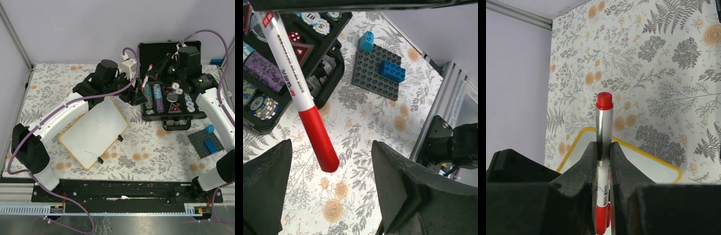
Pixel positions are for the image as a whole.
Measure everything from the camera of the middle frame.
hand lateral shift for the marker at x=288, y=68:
Left 2 cm
